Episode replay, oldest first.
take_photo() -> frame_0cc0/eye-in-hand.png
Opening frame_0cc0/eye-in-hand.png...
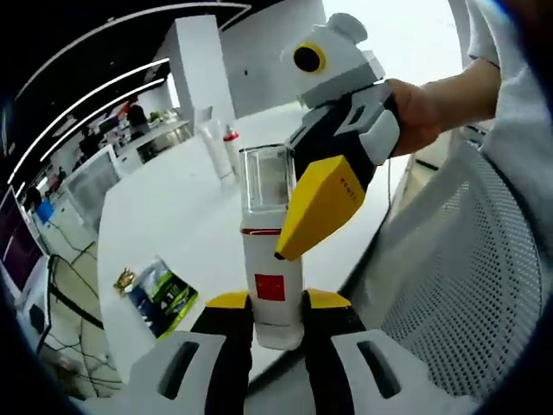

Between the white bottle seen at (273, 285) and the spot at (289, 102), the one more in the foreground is the white bottle seen at (273, 285).
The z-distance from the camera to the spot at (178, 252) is 32.2 cm.
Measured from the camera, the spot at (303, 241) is 7.6 cm away.
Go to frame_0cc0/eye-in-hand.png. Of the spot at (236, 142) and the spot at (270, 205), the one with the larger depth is the spot at (236, 142).
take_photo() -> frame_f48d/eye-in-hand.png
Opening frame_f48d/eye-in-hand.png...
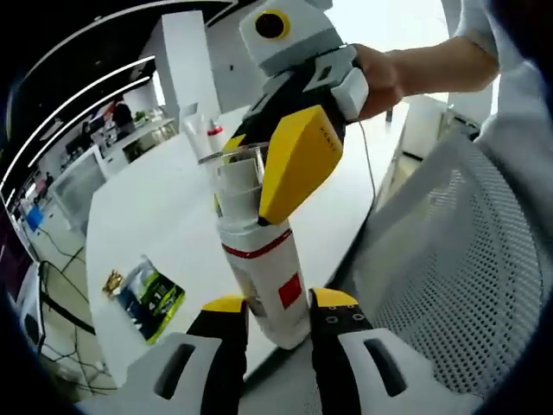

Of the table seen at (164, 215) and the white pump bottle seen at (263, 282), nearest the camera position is the white pump bottle.
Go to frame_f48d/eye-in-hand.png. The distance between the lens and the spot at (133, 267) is 27.4 cm.
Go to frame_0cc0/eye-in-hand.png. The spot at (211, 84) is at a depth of 232.9 cm.
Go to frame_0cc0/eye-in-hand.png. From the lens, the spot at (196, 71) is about 203.5 cm away.
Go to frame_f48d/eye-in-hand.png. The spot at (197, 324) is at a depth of 6.6 cm.
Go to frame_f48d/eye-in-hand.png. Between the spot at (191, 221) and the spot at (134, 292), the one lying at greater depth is the spot at (191, 221).
